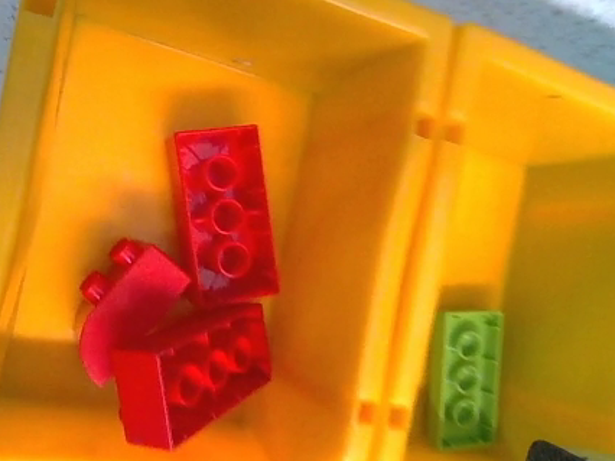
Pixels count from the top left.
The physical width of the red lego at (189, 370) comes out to 3.5 cm.
